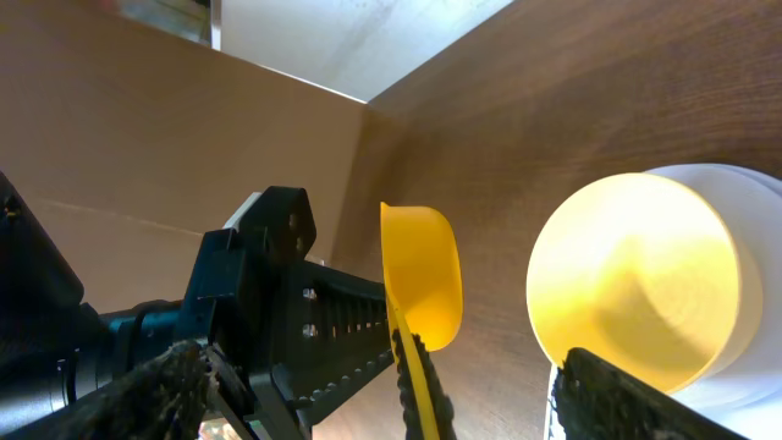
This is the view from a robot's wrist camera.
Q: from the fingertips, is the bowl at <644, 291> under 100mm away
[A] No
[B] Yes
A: [A]
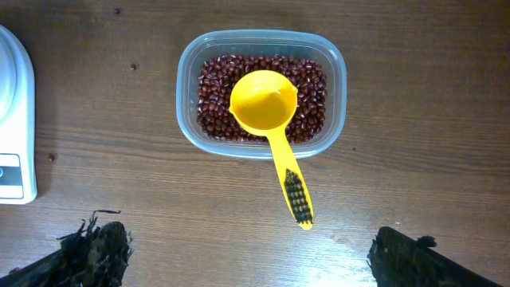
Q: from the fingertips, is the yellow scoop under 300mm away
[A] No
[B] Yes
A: [B]
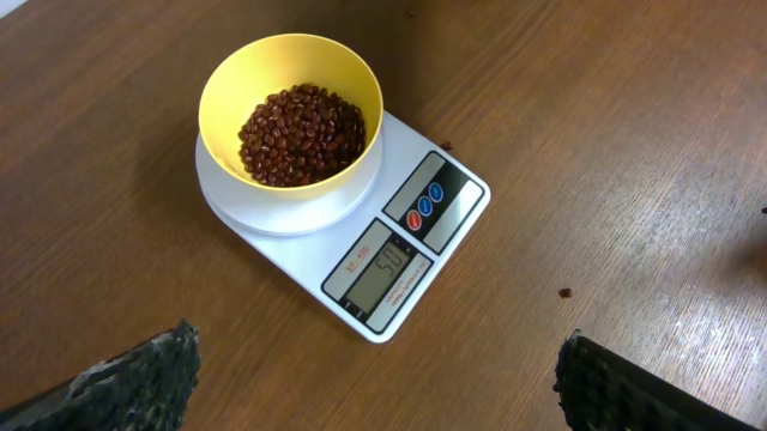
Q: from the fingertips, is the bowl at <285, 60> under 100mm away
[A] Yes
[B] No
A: [B]
